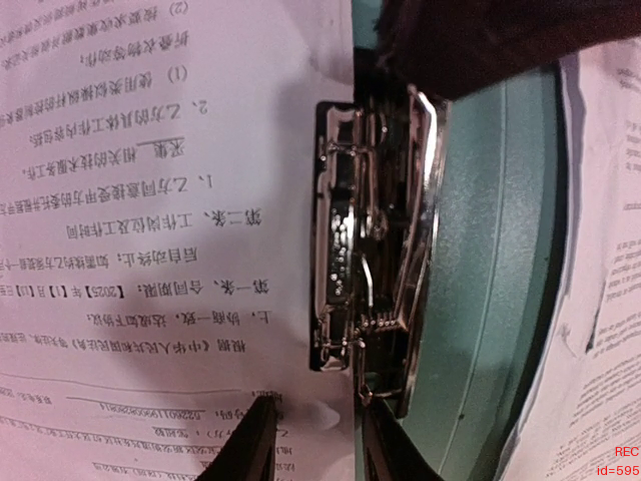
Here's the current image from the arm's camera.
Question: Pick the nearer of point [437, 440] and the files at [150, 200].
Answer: The files at [150, 200] is closest.

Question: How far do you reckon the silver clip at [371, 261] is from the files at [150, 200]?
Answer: approx 5.8 centimeters

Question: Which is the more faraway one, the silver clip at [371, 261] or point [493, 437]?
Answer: Point [493, 437] lies farther out.

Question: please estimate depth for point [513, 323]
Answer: Depth: 9.4 centimeters.

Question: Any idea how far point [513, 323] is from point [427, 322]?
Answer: Estimated: 3.1 centimeters.

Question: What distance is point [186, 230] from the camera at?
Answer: It's 8.2 centimeters away.

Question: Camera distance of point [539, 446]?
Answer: Maybe 10.1 centimeters.

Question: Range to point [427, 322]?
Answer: Around 9.1 centimeters.

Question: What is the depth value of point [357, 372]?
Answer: Roughly 9.2 centimeters.

